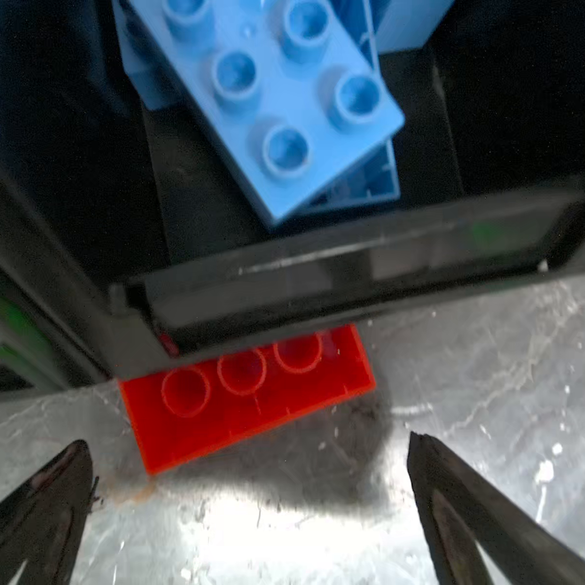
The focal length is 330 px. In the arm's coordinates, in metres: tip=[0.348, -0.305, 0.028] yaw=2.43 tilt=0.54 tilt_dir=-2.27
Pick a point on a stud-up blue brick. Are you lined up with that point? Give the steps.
Stud-up blue brick: pixel (292, 102)
Spot straight below the gripper: (251, 444)
Gap right in the picture ≈ 0.008 m
Gap up in the picture ≈ 0.080 m
Picture right, in the arm's axes = (cos(yaw), sin(yaw)) = (cos(2.43), sin(2.43)) = (-0.757, 0.653)
Picture up, in the arm's axes = (-sin(yaw), cos(yaw)) = (-0.653, -0.757)
Move = gap right × picture right + gap up × picture up = 0.008 × (-0.757, 0.653) + 0.080 × (-0.653, -0.757) = (-0.058, -0.055) m
New position = tip + move = (0.348, -0.305) + (-0.058, -0.055) = (0.290, -0.360) m
Length of the move = √((-0.058)² + (-0.055)²) = 0.080 m
Lined up (within 0.02 m)? 0.080 ≥ 0.02, so no
